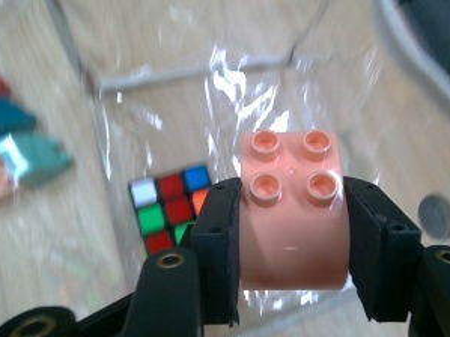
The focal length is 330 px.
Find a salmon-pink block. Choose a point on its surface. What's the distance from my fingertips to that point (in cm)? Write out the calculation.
Where the fingertips would meet: at (290, 199), depth ≈ 11.2 cm
Salmon-pink block: at (294, 217), depth ≈ 9.3 cm
Ahead = object depth - fingertip depth = 9.3 - 11.2 = -1.9 cm
Right of the fingertips ≈ 0.0 cm
Down from the fingertips ≈ 0.4 cm
Total distance = √(ahead² + right² + down²) = √((-1.9)² + 0.0² + 0.4²) = 1.9 cm
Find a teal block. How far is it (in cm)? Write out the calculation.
Position in the image: (35, 160)
Edges: (10, 170), (54, 139)
Apparent size = √((54 - 10)² + (170 - 139)²) = 54 px
True size ≈ 4.0 cm
Depth = focal length · true size / apparent size = 330 · 4.0 / 54 = 24.4 cm
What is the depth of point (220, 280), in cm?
7.1
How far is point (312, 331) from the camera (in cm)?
27.9
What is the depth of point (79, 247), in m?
0.25
